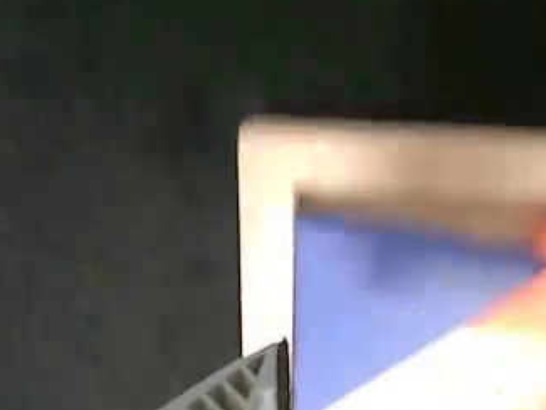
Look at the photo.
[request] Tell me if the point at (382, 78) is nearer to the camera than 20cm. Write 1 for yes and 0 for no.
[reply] 1
